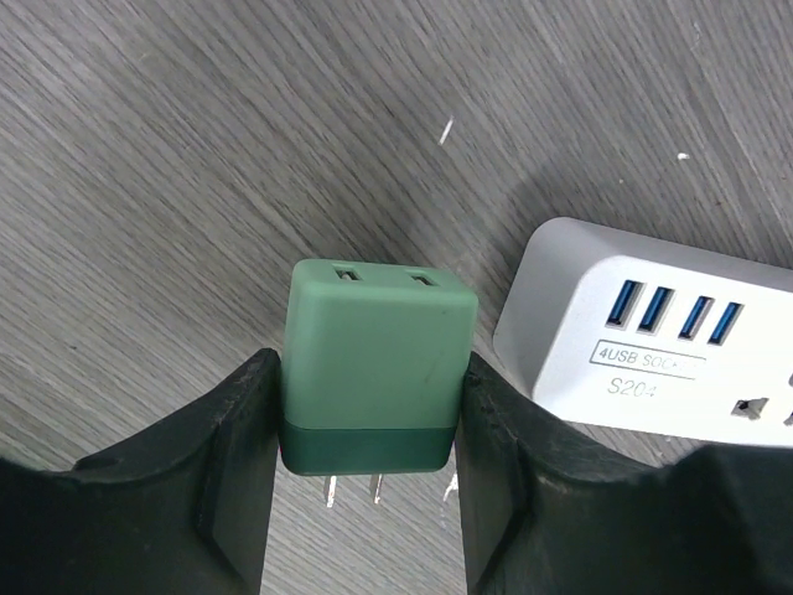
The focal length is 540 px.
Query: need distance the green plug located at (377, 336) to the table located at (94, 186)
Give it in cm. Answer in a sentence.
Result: The green plug and the table are 8.4 cm apart.
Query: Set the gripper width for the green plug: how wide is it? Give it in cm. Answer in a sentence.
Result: Side to side, the width of the green plug is about 4.0 cm.
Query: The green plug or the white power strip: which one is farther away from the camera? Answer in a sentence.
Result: Of the green plug and the white power strip, the one farther from the camera is the white power strip.
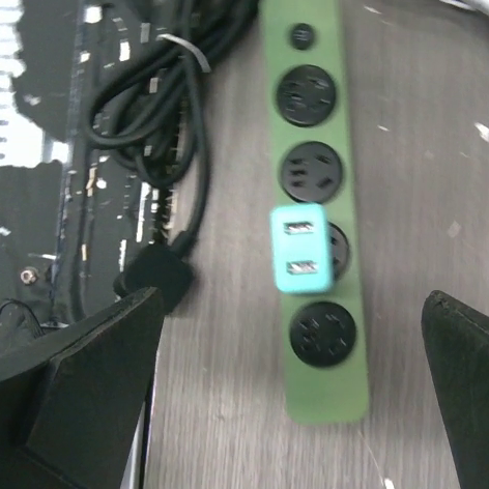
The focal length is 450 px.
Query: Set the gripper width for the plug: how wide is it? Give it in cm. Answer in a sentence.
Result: Side to side, the width of the plug is about 2.6 cm.
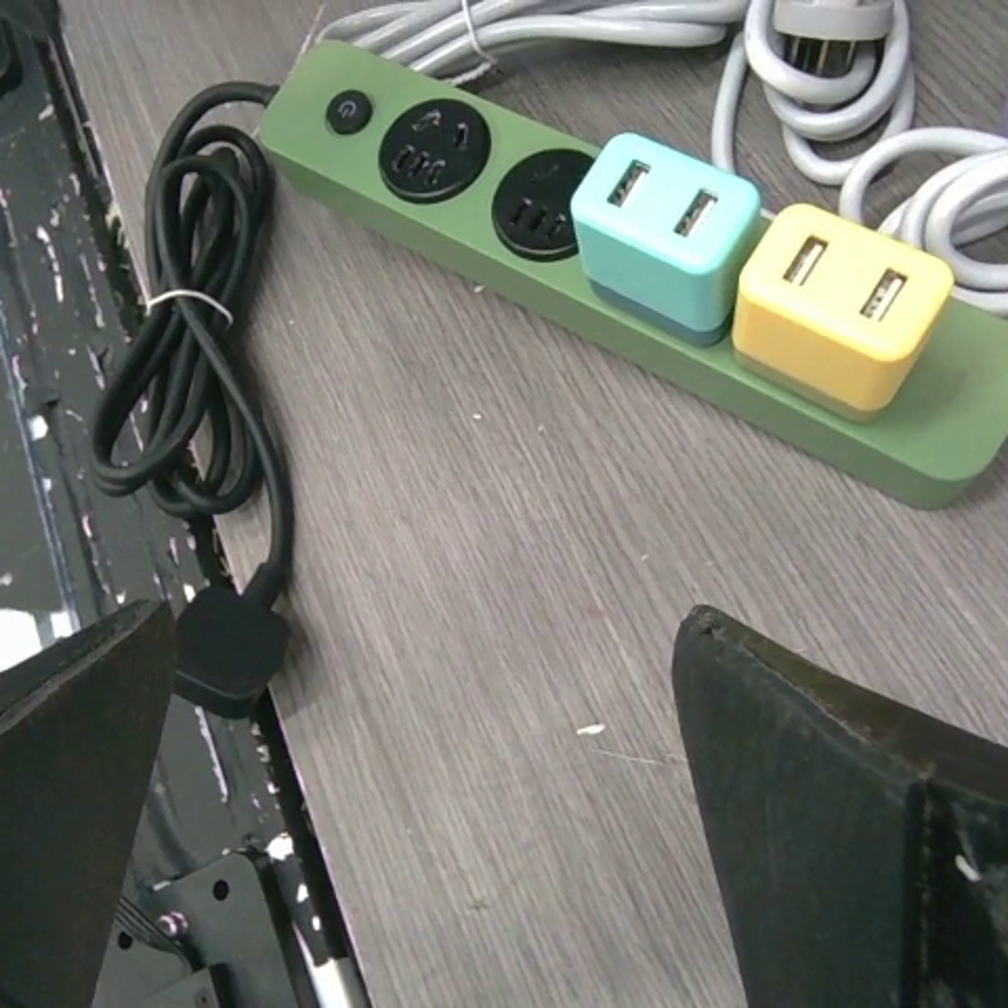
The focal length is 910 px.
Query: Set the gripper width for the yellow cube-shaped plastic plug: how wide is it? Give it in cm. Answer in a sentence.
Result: Side to side, the width of the yellow cube-shaped plastic plug is about 4.1 cm.
